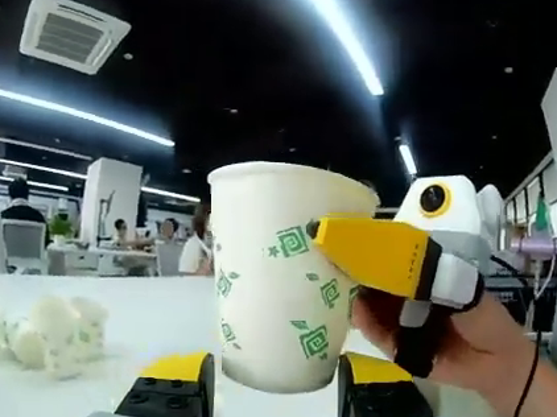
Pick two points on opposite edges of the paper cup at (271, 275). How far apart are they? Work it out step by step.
Real size ≈ 5.5 cm
Endpoints: (216, 262), (353, 295)
Size in the image = sqrt((353 - 216)^2 + (295 - 262)^2) = 141 px
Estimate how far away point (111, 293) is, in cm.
75.0
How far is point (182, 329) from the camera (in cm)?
54.7
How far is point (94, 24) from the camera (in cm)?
133.5
